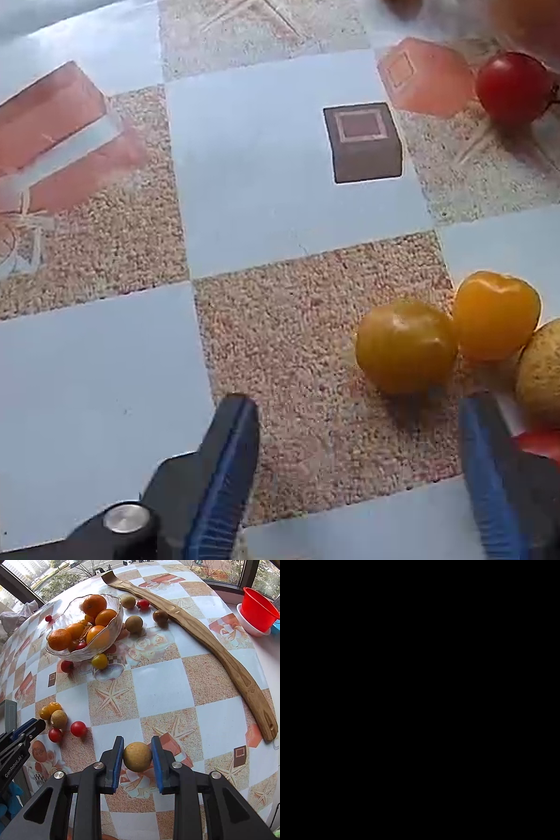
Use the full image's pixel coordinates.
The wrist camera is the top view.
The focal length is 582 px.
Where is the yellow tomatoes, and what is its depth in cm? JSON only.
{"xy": [406, 345], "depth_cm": 12.6}
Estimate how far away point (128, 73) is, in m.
0.16
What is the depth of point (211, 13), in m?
0.17
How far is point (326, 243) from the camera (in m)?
0.15
